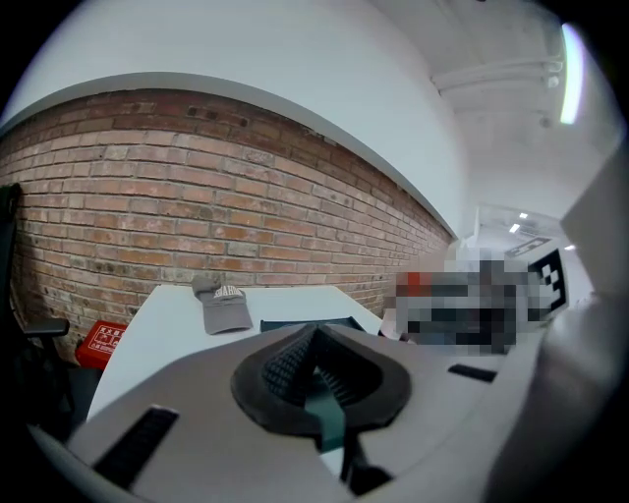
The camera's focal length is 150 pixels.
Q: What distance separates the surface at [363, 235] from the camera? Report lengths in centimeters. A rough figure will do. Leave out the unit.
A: 84
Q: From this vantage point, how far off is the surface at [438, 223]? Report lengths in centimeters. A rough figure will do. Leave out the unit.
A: 149
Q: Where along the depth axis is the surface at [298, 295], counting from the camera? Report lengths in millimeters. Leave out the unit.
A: 618
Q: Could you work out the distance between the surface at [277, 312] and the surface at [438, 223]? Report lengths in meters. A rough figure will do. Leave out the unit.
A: 2.01
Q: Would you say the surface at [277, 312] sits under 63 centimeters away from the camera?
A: yes
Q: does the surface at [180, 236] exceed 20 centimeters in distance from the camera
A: yes
